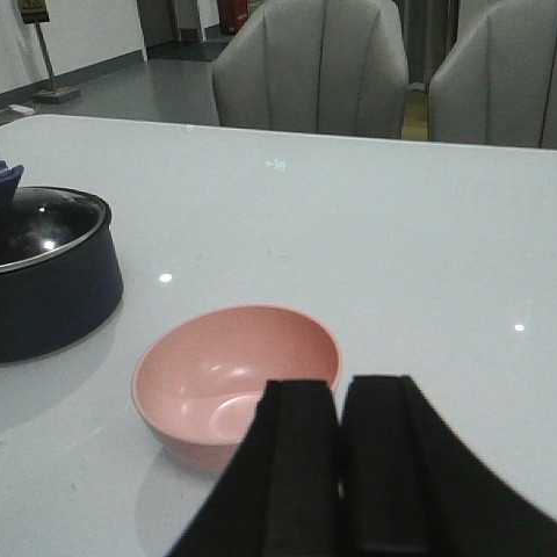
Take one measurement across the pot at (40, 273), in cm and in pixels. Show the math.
True size: about 15.2 cm
Edge pixels: (40, 187), (40, 354)
Size in the image = 354 - 187 = 167 px
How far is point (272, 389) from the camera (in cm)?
10.8
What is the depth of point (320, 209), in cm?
69.9
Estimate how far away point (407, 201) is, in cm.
70.7
